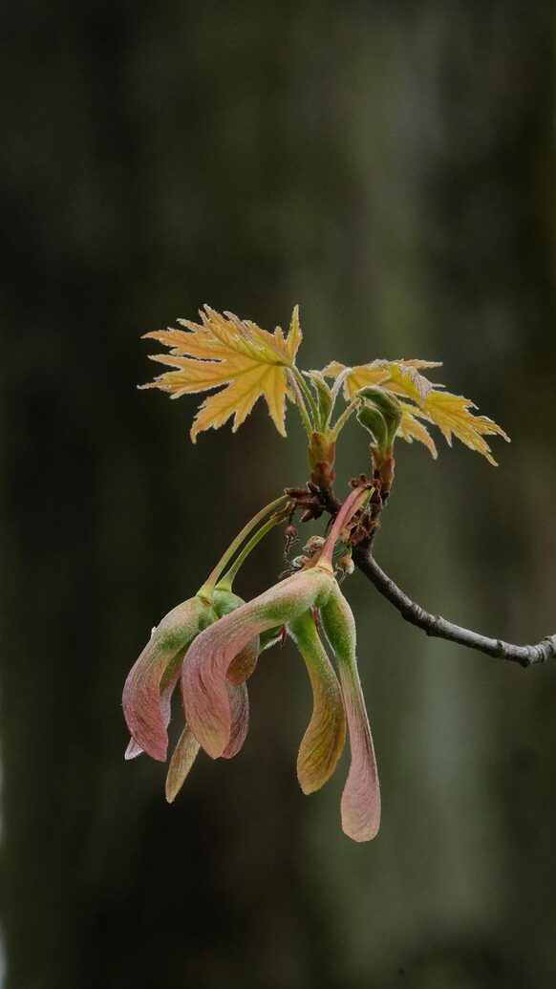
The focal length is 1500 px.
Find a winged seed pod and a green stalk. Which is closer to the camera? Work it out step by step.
Winged seed pod: pixel (356, 722), depth ≈ 22.3 cm
Green stalk: pixel (238, 544), depth ≈ 25.0 cm
Comparison: 22.3 < 25.0
Closer: winged seed pod
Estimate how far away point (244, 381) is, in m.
0.28
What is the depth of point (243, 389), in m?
0.28
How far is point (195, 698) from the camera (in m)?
0.22
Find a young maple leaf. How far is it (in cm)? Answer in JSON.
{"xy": [423, 403], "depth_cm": 25.4}
